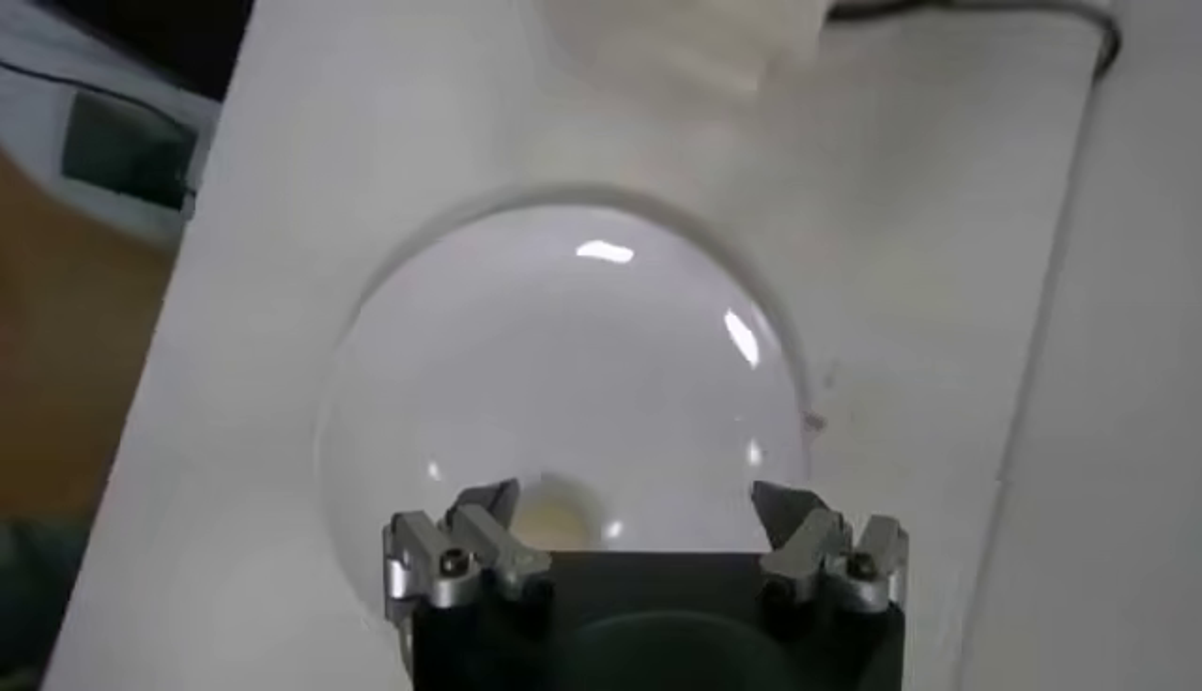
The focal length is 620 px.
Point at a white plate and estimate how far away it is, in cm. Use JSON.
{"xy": [560, 359], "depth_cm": 41.5}
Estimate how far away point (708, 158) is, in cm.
43.3
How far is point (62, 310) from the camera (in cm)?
105.3
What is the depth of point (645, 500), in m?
0.422
